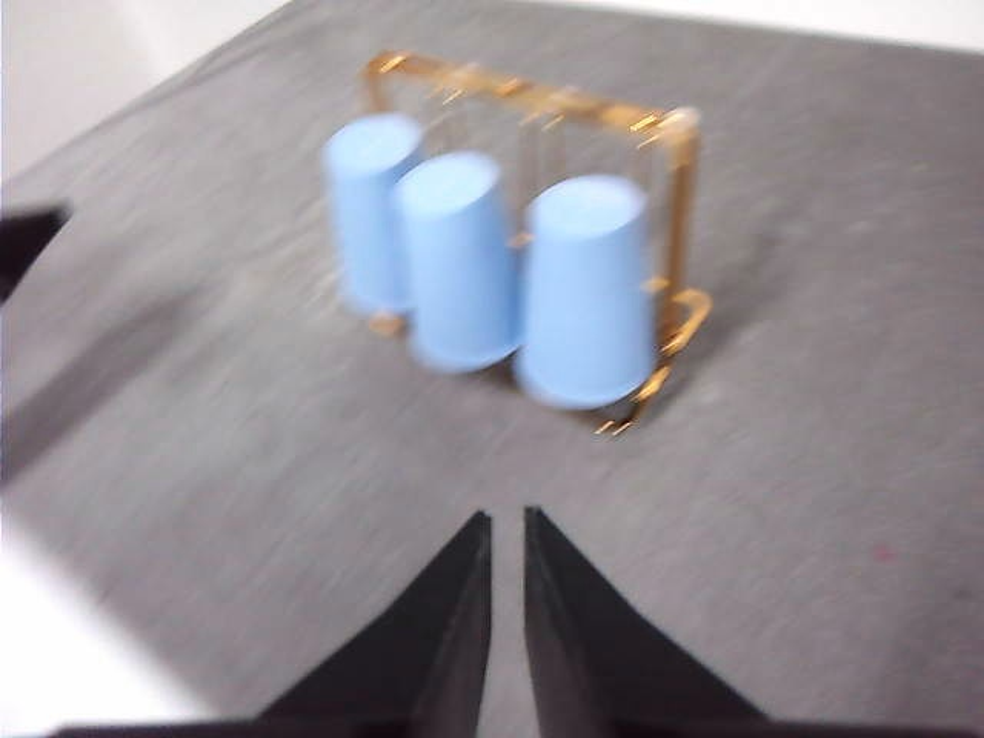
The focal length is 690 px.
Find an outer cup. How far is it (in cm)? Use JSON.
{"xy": [589, 352], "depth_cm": 37.3}
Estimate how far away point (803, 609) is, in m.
0.35
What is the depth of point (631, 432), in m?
0.44
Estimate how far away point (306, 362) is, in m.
0.53
